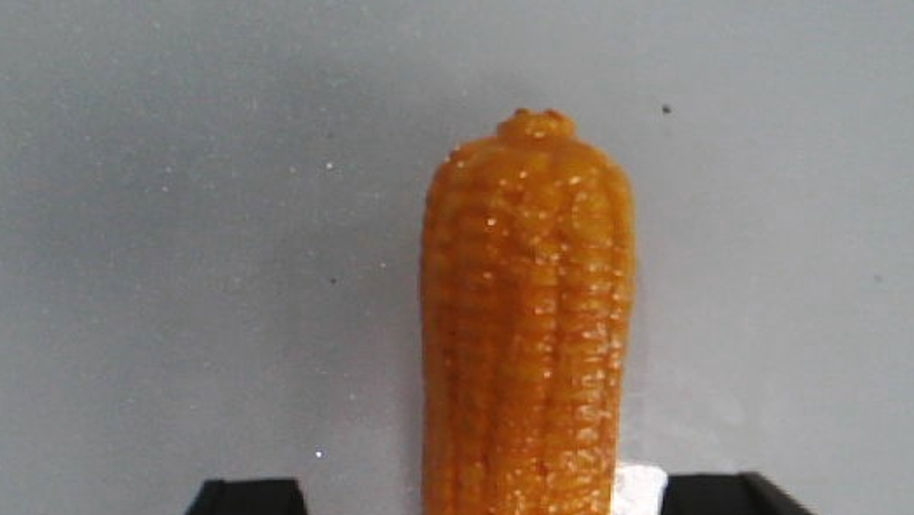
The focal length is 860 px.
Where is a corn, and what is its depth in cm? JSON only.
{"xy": [529, 254], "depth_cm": 15.1}
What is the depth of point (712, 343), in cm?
20.0
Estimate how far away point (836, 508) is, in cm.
20.4
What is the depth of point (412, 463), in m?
0.200
